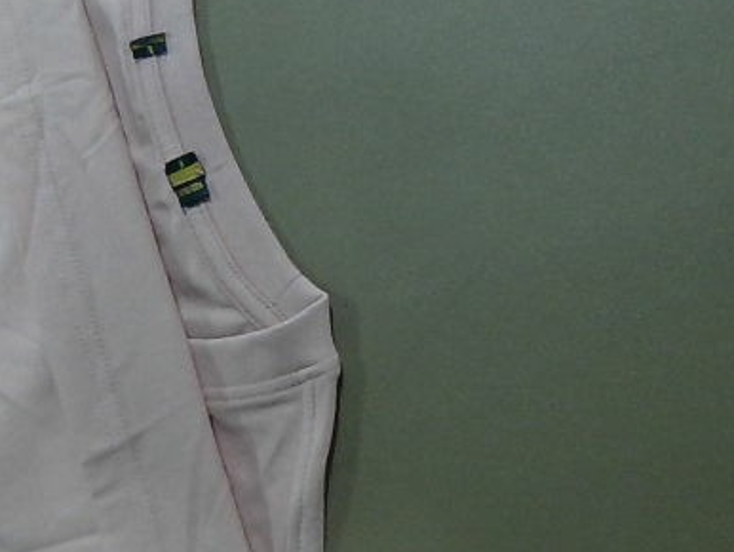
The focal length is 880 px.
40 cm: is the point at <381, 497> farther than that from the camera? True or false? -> False.
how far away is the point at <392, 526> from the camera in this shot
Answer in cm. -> Along the camera's viewing axis, the point at <392, 526> is 27.0 cm out.
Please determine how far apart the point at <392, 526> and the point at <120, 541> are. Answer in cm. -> A string stretched from the point at <392, 526> to the point at <120, 541> would measure 9.0 cm.
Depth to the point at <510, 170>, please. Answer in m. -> The estimated depth of the point at <510, 170> from the camera is 0.273 m.
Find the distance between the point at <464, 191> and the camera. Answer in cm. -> Relative to the camera, the point at <464, 191> sits at a depth of 27.6 cm.
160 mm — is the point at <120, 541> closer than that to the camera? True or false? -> False.
